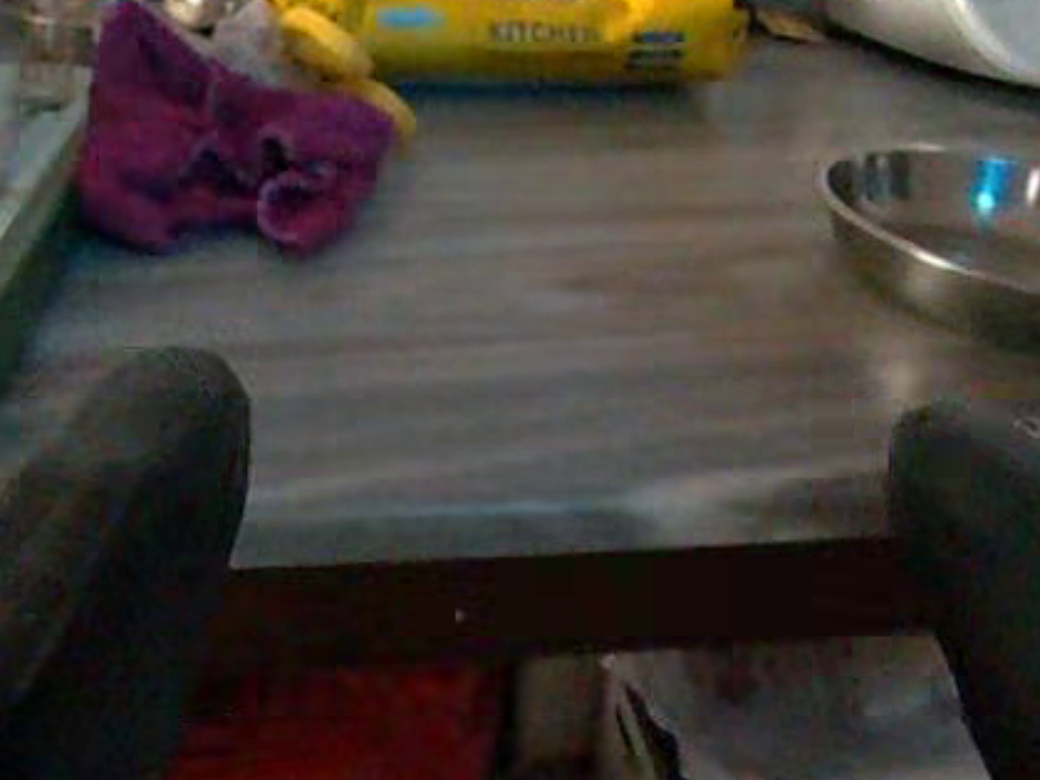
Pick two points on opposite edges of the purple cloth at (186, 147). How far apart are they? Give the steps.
True size ≈ 10.2 cm
Edges: (89, 106), (354, 218)
Size in pixels = √((354 - 89)² + (218 - 106)²) = 288 px
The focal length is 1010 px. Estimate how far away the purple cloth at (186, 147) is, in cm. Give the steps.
Distance from the camera = focal length · true size / size in pixels = 1010 · 10.2 / 288 = 35.8 cm
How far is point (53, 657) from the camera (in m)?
0.060
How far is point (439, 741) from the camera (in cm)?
52.0
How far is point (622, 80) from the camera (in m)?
0.548
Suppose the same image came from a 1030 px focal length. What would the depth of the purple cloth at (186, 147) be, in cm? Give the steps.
Distance from the camera = focal length · true size / size in pixels = 1030 · 10.2 / 288 = 36.5 cm
